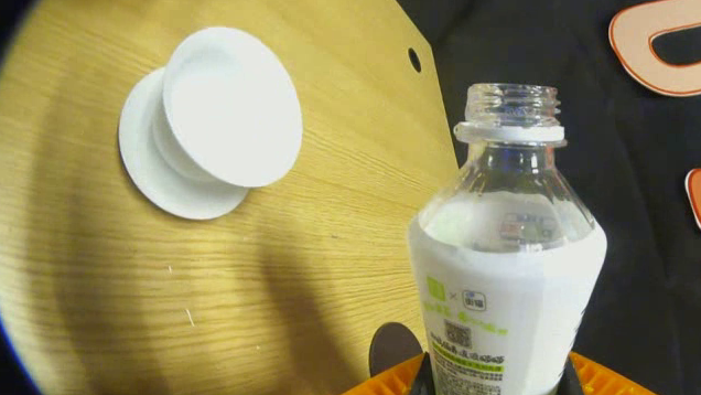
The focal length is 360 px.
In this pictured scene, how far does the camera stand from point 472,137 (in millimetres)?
83

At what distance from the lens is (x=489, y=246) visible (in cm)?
7.2

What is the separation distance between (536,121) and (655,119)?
51.2 cm

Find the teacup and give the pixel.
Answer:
(232,107)

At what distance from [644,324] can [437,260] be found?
1.717 feet

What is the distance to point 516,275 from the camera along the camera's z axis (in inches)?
2.68

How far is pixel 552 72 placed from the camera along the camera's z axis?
0.48m

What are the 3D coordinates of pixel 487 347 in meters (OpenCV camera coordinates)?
(0.032, 0.044, 0.079)

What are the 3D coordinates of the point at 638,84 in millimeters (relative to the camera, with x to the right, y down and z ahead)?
(429, -216, 391)

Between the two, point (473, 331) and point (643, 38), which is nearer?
point (473, 331)

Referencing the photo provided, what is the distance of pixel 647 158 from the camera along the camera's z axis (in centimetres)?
38.2

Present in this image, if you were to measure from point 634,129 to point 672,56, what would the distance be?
175mm

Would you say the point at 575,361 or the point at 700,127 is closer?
the point at 575,361

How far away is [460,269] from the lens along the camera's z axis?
2.95 inches

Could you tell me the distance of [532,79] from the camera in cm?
50.9

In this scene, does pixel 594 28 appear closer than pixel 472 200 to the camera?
No

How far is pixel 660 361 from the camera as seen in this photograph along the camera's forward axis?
1.053ft

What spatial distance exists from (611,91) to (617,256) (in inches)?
12.02

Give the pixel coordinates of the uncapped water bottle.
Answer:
(502, 284)
